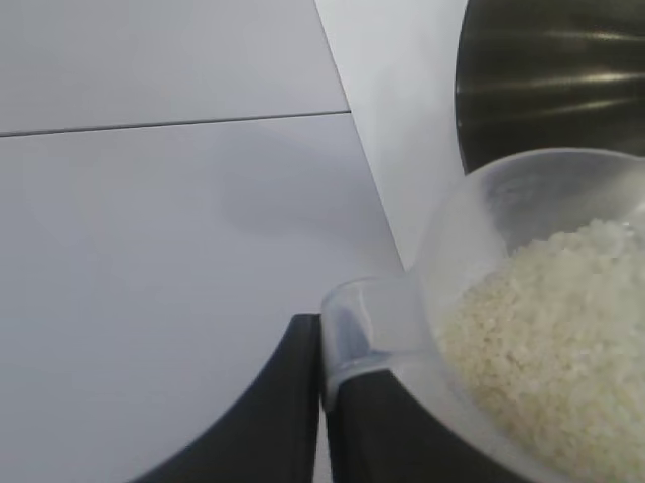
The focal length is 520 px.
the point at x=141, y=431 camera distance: 31.5 centimetres
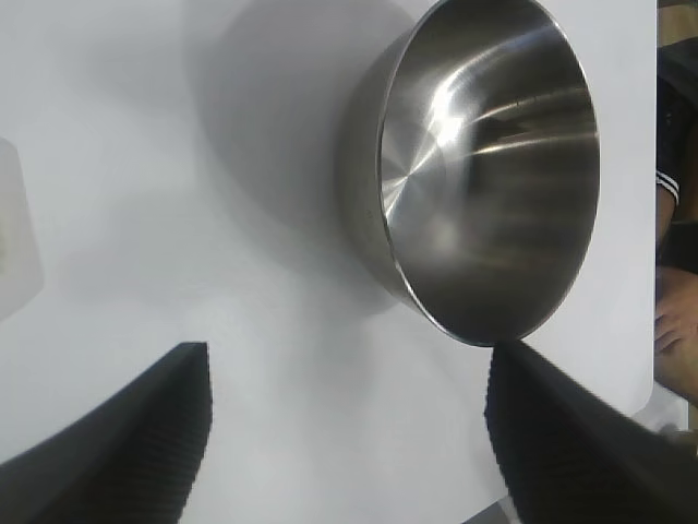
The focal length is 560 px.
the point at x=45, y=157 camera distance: 25.7 centimetres
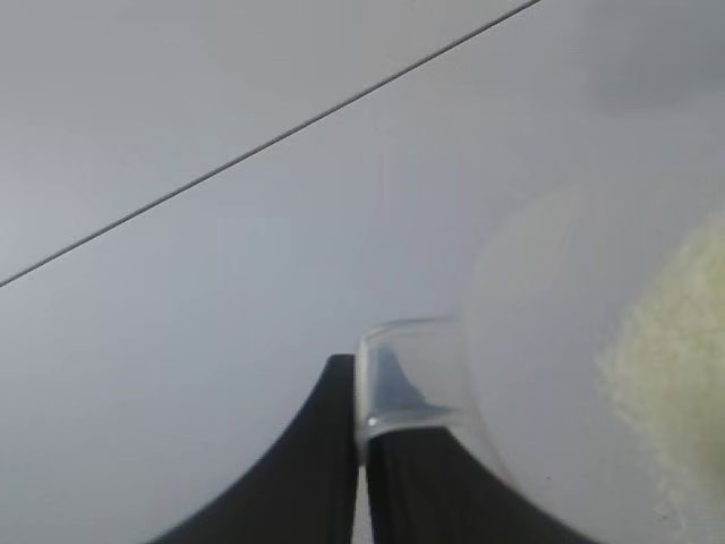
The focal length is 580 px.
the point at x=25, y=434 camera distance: 33.4 centimetres
